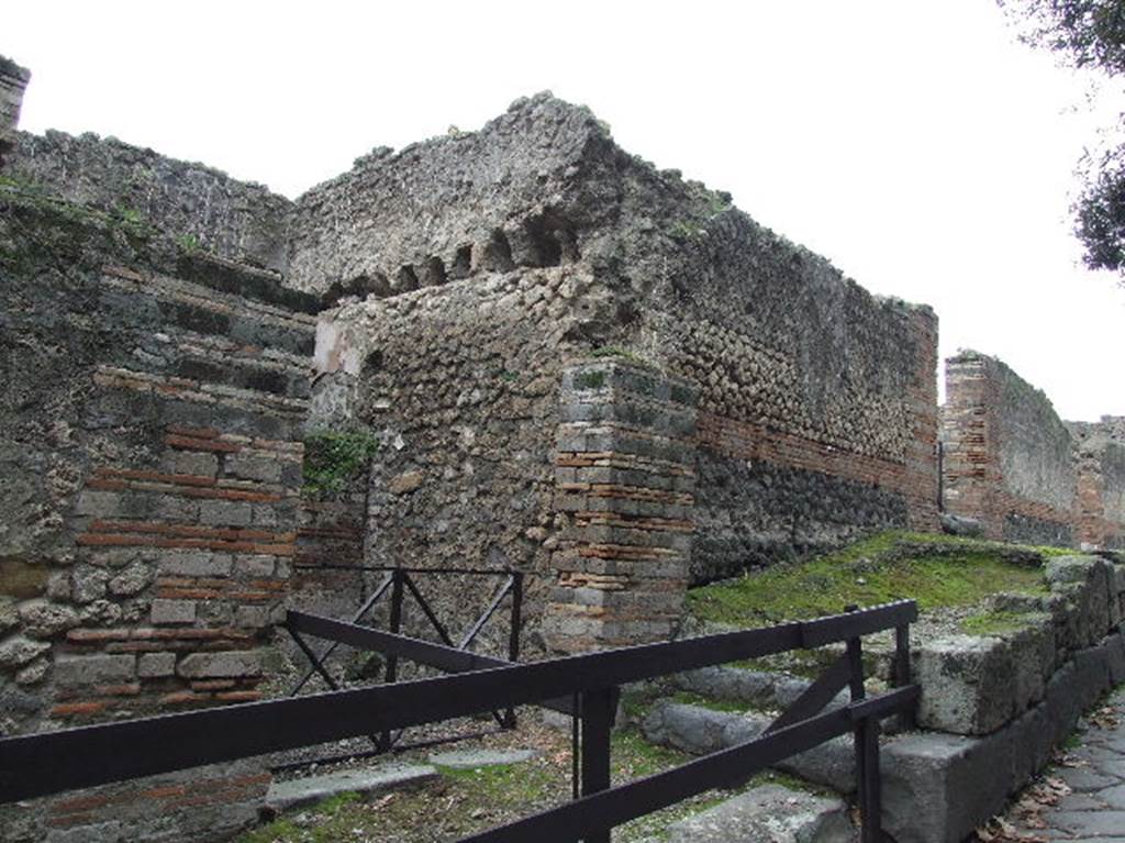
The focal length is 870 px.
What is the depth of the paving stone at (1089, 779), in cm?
492.2
